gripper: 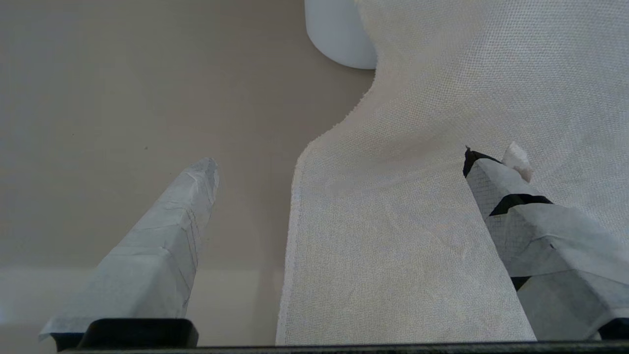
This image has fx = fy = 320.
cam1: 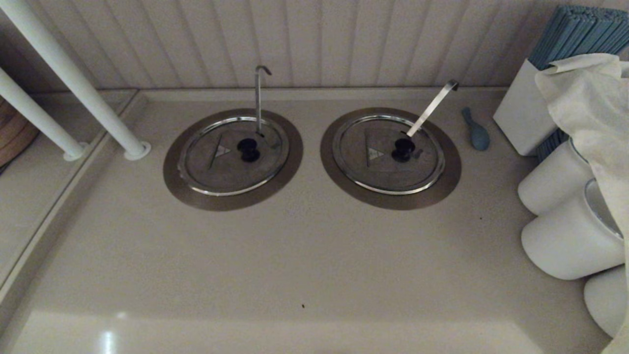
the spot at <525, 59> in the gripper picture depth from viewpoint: 0.207 meters
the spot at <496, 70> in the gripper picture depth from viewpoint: 0.208 meters
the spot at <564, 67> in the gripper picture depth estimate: 0.210 meters
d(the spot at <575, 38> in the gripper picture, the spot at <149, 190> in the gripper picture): 0.384 meters
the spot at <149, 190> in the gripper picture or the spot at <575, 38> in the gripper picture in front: The spot at <575, 38> in the gripper picture
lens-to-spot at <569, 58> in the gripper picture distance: 0.206 meters
